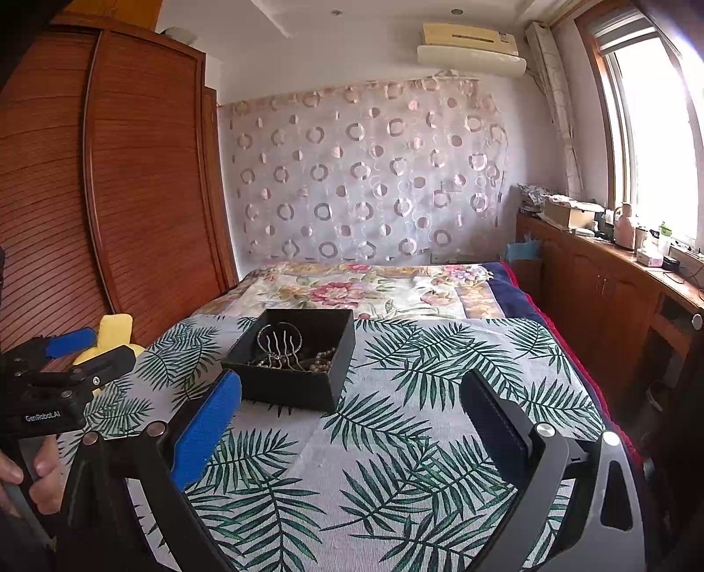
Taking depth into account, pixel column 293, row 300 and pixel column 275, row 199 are 129.7 cm apart.
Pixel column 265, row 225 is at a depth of 222.9 cm.
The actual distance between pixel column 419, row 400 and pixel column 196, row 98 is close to 161.3 cm.
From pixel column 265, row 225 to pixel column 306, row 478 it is 228.8 cm.
